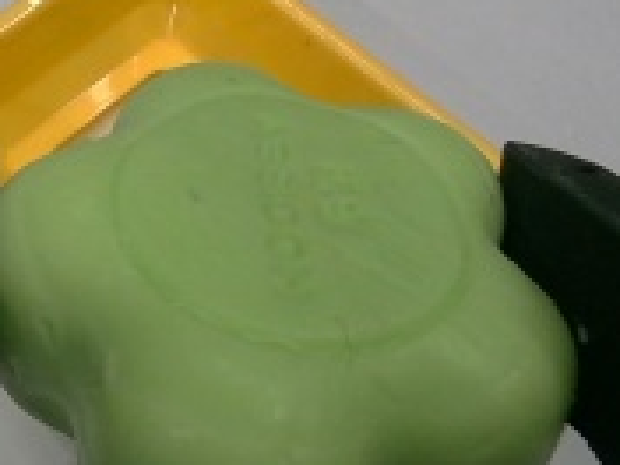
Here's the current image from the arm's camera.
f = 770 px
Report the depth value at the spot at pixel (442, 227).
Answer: 0.081 metres
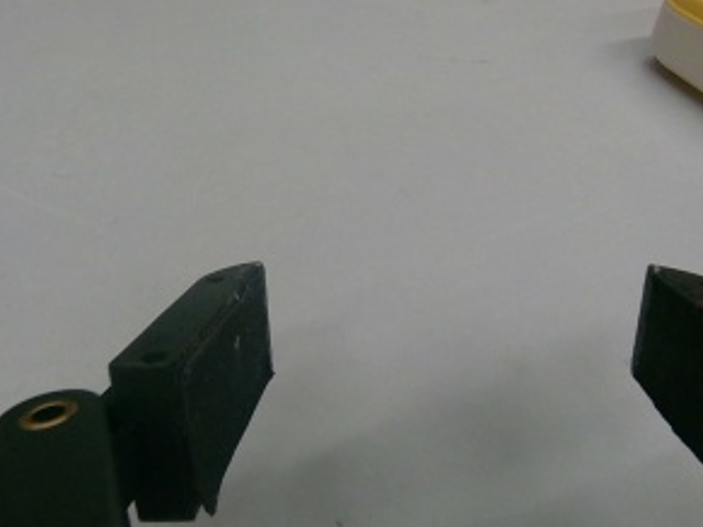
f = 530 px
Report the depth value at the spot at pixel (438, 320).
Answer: 0.193 metres
